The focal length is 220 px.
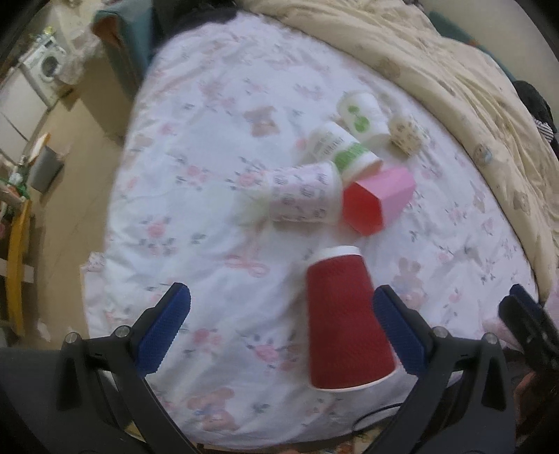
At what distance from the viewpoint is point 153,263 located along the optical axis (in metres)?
0.212

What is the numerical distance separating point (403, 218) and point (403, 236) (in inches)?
1.08

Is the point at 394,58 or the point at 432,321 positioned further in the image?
the point at 394,58

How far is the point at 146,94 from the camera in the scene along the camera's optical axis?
0.947 ft

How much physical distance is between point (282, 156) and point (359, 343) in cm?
23.9

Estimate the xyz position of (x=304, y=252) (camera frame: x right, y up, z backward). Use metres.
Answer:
(0.027, -0.032, -0.243)

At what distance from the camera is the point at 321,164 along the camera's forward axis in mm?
210

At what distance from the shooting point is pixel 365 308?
0.163 meters

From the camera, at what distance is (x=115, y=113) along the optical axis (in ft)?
1.890

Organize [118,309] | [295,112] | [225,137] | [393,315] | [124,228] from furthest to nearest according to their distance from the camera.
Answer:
[295,112], [225,137], [124,228], [118,309], [393,315]

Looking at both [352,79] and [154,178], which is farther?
[352,79]

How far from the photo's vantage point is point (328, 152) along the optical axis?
0.236 m

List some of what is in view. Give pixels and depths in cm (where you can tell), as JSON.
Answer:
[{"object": "washing machine", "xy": [45, 70]}, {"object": "red ribbed cup", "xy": [346, 321], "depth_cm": 15.9}, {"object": "bin", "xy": [43, 167]}]

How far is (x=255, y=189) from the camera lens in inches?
10.18

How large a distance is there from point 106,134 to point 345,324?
3.680ft

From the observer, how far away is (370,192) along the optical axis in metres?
0.205

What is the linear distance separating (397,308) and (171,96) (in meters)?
0.415

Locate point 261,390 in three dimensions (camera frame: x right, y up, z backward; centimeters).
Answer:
(-2.0, -17.4, -17.4)
